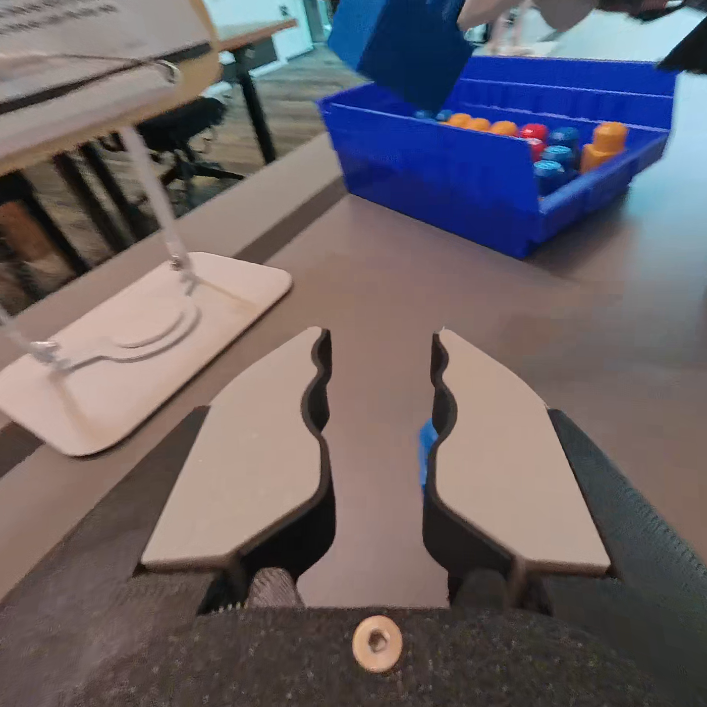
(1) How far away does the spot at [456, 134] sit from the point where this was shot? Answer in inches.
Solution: Approx. 12.6 in.
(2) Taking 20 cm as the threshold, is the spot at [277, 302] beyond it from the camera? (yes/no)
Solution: Yes.
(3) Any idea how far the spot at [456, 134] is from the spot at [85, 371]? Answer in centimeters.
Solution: Approx. 35.1 cm.
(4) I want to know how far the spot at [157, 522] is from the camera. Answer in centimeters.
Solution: Approx. 6.9 cm.
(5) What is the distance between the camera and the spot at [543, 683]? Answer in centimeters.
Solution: Approx. 4.3 cm.
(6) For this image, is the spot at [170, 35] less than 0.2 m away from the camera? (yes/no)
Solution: No.
